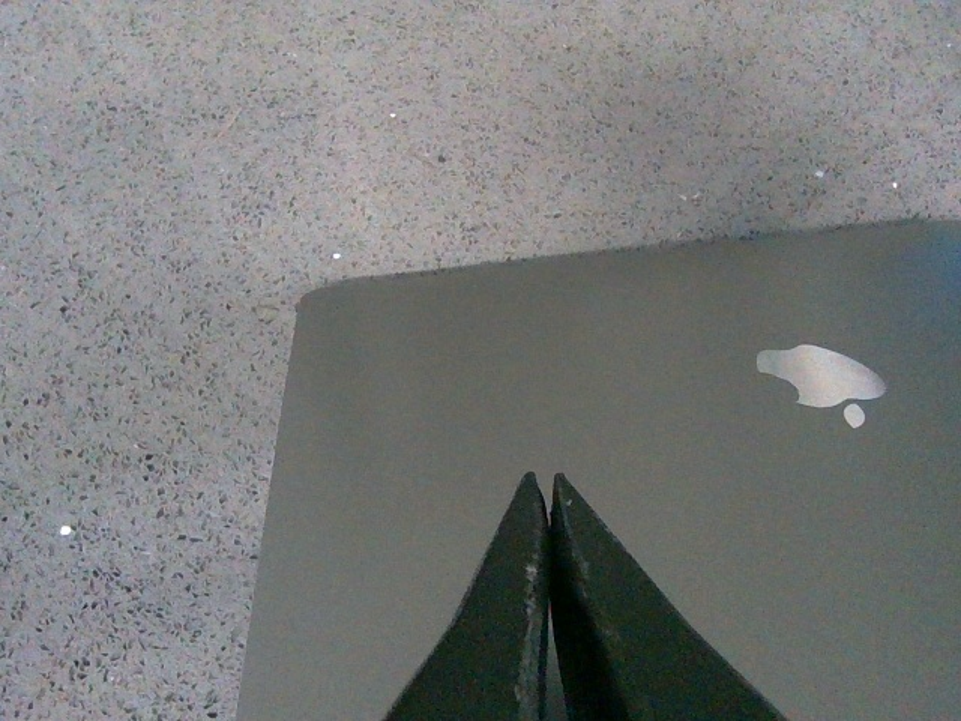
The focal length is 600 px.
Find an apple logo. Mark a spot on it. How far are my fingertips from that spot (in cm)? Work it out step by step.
Where the fingertips would meet: at (532, 496), depth ≈ 10.2 cm
Apple logo: at (817, 376), depth ≈ 24.2 cm
Ahead = object depth - fingertip depth = 24.2 - 10.2 = 14.0 cm
Right of the fingertips ≈ 12.8 cm
Down from the fingertips ≈ -1.9 cm
Total distance = √(ahead² + right² + down²) = √(14.0² + 12.8² + (-1.9)²) = 19.1 cm
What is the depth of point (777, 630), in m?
0.20
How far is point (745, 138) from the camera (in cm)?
28.9
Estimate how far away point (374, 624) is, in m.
0.20
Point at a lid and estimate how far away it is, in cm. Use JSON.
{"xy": [631, 496], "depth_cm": 21.8}
